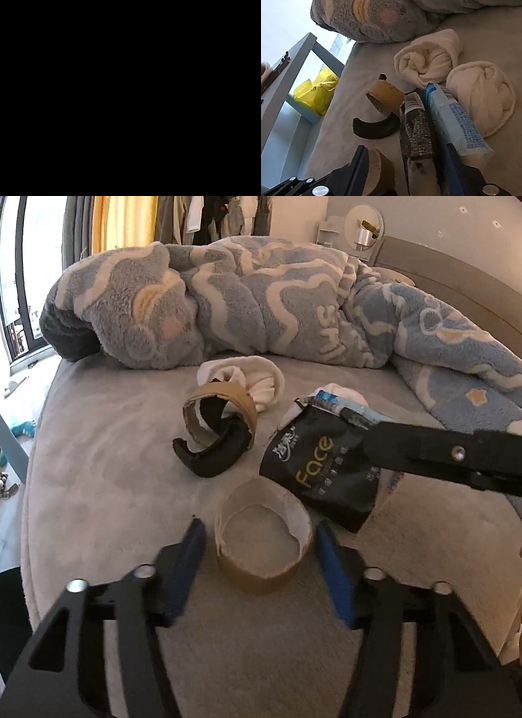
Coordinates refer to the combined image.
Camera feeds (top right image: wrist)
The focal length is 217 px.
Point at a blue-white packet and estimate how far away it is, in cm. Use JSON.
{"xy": [453, 120], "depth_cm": 12.4}
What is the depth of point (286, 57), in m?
0.758
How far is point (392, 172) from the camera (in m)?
0.175
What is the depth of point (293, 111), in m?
1.262
